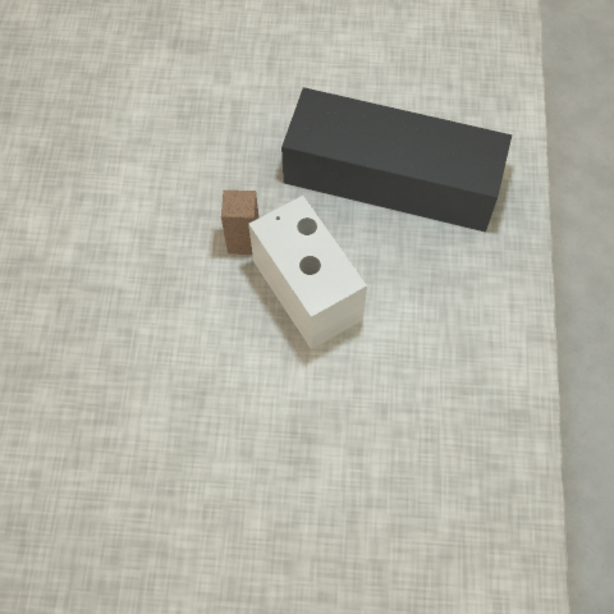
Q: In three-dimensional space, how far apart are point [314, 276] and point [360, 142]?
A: 162 millimetres
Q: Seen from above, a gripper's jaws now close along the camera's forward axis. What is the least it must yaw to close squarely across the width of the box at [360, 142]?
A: 16°
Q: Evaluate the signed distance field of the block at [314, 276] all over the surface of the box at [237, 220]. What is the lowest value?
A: 4 millimetres
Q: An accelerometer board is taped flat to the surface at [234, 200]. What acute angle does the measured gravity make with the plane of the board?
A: 90°
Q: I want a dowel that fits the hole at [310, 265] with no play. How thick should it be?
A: 20 millimetres
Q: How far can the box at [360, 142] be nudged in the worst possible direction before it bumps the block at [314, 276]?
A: 54 millimetres
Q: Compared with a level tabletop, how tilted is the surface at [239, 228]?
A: 90°
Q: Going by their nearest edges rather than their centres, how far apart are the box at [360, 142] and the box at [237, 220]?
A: 60 millimetres
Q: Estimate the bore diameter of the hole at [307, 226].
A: 19 millimetres
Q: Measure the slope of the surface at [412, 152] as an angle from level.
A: 0°
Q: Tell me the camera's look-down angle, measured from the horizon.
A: 65°
